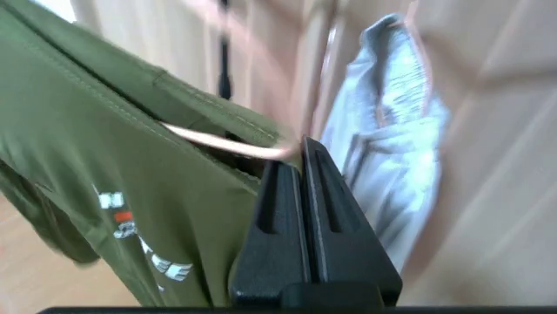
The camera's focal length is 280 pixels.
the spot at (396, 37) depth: 0.381 metres
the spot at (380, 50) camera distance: 0.406 metres
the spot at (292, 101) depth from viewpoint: 0.726 metres
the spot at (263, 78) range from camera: 0.769 metres
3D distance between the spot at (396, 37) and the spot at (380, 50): 0.029 metres
